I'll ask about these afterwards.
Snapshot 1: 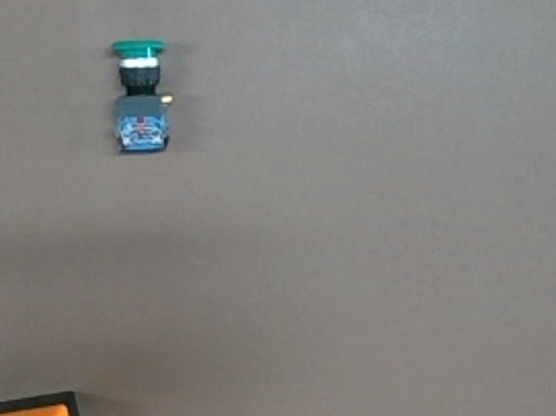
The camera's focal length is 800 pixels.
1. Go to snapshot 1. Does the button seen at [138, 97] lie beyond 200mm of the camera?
yes
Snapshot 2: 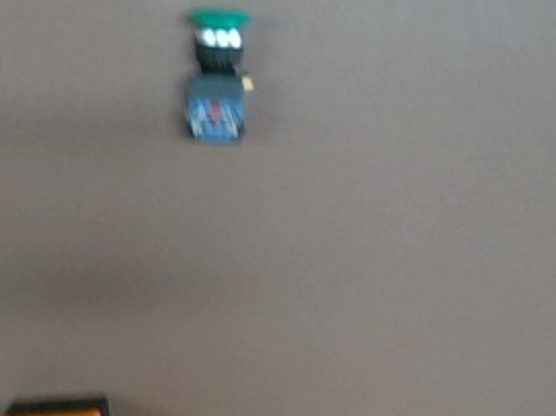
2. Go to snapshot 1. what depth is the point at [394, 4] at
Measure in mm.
593
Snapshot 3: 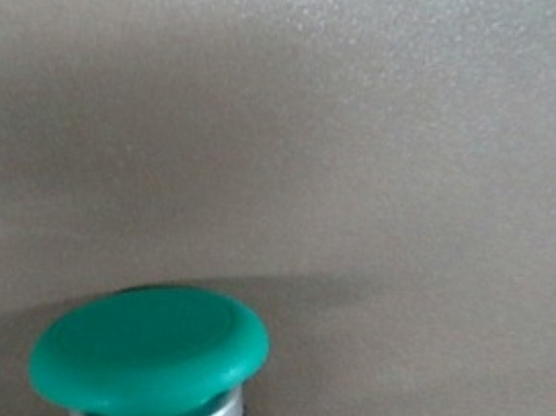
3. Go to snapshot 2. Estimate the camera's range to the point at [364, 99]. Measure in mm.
520
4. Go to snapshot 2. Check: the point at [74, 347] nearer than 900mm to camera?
yes
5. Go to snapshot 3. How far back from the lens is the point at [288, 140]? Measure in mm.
140
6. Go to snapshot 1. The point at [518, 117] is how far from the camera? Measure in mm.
607
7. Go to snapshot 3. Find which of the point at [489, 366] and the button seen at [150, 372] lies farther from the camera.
point at [489, 366]
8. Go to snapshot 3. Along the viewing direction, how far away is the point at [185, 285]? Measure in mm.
144
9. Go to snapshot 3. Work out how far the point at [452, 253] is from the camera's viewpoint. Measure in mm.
147
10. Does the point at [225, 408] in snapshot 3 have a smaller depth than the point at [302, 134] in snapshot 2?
yes
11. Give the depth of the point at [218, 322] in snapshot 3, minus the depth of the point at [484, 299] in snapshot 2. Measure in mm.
-421
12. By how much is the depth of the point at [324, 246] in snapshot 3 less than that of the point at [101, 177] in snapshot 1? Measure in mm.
456
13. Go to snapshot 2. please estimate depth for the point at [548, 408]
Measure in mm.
572
